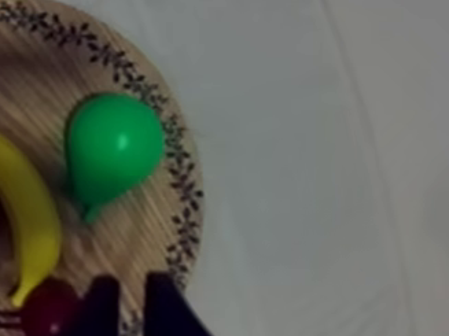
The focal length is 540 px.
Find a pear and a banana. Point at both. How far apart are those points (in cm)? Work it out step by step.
Pear: pixel (114, 146), depth: about 34.2 cm
Banana: pixel (13, 196), depth: about 33.9 cm
Offset across the image: about 7.4 cm
Depth offset = 34.2 - 33.9 = 0.3 cm
Distance = sqrt(offset across the image^2 + depth offset^2) = sqrt(7.4^2 + 0.3^2) = 7.4 cm
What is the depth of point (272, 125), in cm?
45.5
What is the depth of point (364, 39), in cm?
47.9
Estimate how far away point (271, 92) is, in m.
0.46
